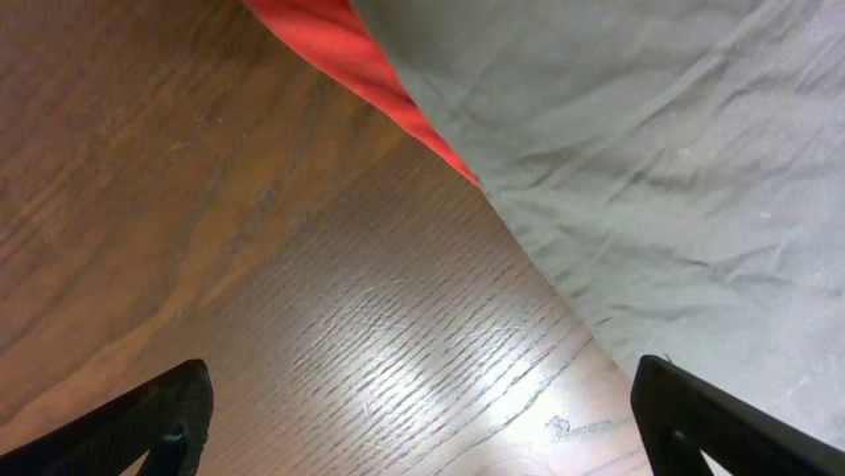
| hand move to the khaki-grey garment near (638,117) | right 9.9 centimetres, up 4.0 centimetres, forward 12.7 centimetres |
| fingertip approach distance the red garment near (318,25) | 13.1 centimetres |
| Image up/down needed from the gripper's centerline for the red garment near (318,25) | up |
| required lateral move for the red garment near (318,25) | left |
